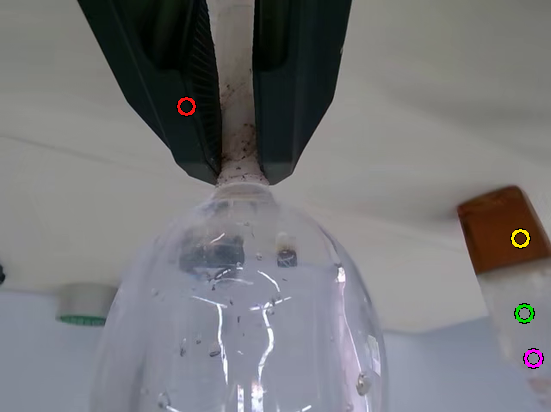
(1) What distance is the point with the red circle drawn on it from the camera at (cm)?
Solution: Approximately 6.4cm.
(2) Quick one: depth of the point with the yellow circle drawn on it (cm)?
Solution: Estimated at 26.3cm.
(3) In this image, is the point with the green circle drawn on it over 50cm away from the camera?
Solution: No
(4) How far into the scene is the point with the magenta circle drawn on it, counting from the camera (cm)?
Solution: Its depth is about 23.5cm.
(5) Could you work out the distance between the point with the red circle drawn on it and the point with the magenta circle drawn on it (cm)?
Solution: Roughly 29.0cm in a straight line.
